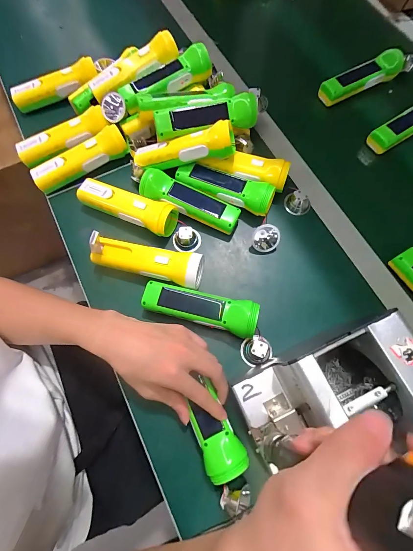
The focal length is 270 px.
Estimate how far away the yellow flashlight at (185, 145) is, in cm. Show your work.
Opposite edges: (135, 165), (233, 130)
Real size ~ 16.9 cm
Apparent size = sqrt((233 - 135)**2 + (165 - 130)**2) = 104 px
Distance from the camera = focal length * real size / apparent size = 270 * 16.9 / 104 = 43.9 cm
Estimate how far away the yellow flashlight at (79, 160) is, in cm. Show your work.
Opposite edges: (34, 184), (125, 137)
Real size ~ 17.6 cm
Apparent size = sqrt((125 - 34)**2 + (184 - 137)**2) = 102 px
Distance from the camera = focal length * real size / apparent size = 270 * 17.6 / 102 = 46.6 cm
